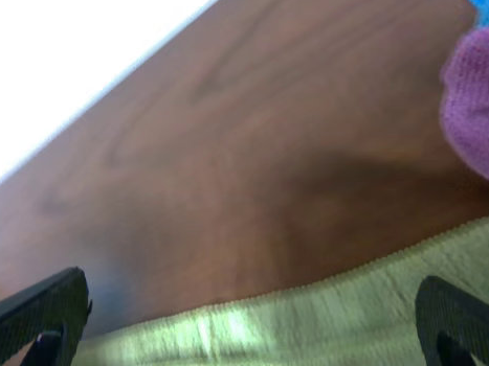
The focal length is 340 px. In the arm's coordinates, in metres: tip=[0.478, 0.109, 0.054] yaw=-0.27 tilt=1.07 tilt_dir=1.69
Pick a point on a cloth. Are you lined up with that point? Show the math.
Cloth: pixel (335, 322)
Spot straight below the gripper: (334, 322)
Error right in the picture ≈ 0.001 m
Error up in the picture ≈ 0.000 m
Picture right, in the arm's axes = (cos(yaw), sin(yaw)) = (cos(-0.27), sin(-0.27)) = (0.964, -0.267)
Picture up, in the arm's axes = (-sin(yaw), cos(yaw)) = (0.267, 0.964)
Move = error right × picture right + error up × picture up = 0.001 × (0.964, -0.267) + 0.000 × (0.267, 0.964) = (0.001, 0.000) m
New position = tip + move = (0.478, 0.109) + (0.001, 0.000) = (0.479, 0.109) m
Length of the move = √(0.001² + 0.000²) = 0.001 m
Lined up (within 0.02 m)? 0.001 < 0.02, so yes
